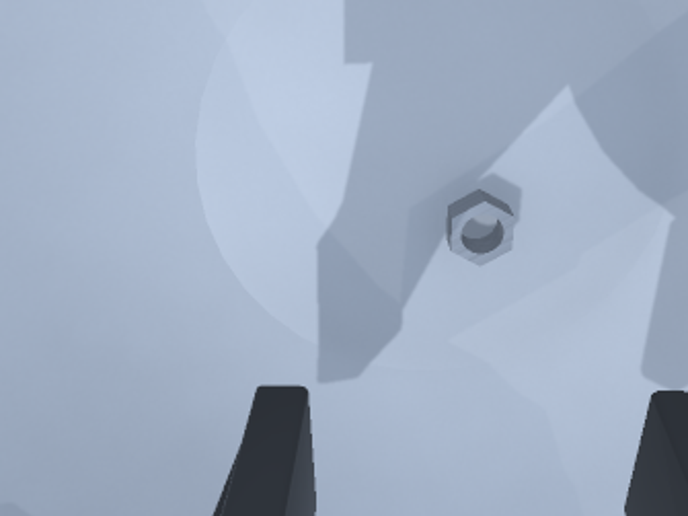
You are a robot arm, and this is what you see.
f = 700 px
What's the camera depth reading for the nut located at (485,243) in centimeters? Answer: ~10.9 centimetres
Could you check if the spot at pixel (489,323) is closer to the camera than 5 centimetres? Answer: no
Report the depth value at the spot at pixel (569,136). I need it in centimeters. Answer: ~10.3 centimetres
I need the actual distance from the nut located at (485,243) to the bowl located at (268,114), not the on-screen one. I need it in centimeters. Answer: ~3.9 centimetres
